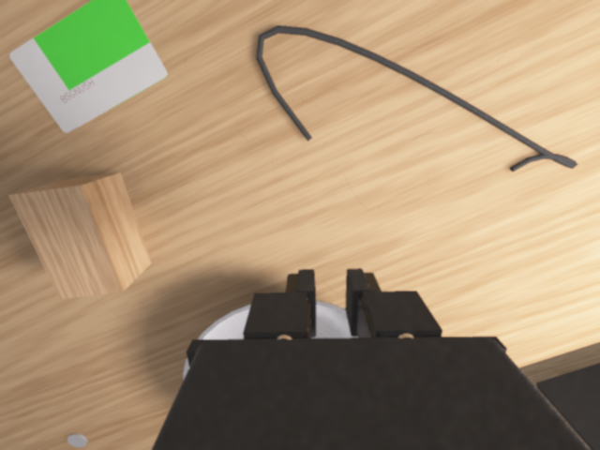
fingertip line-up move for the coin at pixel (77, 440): 0.25 m to the left and 0.25 m down.
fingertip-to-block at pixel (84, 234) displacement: 0.15 m to the left, 0.00 m up and 0.06 m forward.
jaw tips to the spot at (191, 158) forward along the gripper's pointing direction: 0.10 m.
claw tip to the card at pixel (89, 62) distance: 0.21 m.
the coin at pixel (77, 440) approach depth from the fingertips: 0.10 m.
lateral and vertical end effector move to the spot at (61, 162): 0.19 m to the left and 0.04 m up.
